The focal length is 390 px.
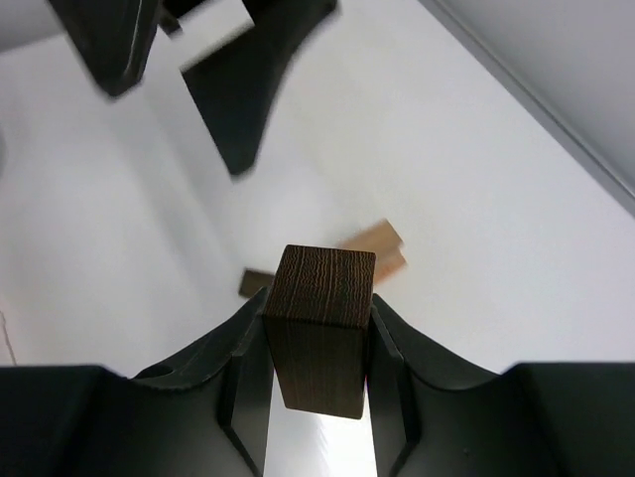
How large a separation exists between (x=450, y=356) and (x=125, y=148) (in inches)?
19.99

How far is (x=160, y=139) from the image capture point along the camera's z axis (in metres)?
0.493

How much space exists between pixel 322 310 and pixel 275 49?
0.529 feet

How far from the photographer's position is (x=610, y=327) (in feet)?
1.430

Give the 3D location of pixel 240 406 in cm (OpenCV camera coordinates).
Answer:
(-1.8, 3.4, 8.2)

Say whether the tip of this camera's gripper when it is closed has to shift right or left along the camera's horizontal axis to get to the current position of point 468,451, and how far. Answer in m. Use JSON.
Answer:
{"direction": "right", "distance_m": 0.021}

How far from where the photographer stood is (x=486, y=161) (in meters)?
0.514

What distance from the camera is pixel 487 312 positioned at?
0.433m

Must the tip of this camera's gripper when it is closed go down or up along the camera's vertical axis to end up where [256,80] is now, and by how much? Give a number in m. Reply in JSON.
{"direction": "up", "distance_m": 0.109}

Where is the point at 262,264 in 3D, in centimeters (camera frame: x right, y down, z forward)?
(-7.0, 2.4, 43.8)

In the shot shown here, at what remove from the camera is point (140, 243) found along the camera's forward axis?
438 millimetres

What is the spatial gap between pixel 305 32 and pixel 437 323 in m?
0.320

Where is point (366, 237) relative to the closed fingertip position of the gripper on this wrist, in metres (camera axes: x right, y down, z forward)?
(0.043, -0.028, 0.231)

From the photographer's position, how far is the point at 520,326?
16.89 inches

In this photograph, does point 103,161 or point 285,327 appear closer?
point 285,327

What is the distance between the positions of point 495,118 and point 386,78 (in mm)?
164

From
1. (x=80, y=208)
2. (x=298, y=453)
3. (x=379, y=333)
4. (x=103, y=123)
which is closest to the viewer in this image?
(x=379, y=333)

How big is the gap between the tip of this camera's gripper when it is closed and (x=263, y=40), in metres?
0.149

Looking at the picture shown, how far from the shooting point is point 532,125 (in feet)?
1.786

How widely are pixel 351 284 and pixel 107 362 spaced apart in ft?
1.209

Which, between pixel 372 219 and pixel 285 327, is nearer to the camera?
pixel 285 327

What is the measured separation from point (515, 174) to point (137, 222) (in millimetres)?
475

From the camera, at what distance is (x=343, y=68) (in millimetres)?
561

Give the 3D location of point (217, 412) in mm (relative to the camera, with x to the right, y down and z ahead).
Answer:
(-18, 29, 67)

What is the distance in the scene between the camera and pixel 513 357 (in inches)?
16.36

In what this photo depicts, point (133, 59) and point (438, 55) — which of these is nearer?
point (133, 59)

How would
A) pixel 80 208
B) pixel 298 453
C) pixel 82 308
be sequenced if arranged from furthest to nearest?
pixel 80 208 → pixel 82 308 → pixel 298 453
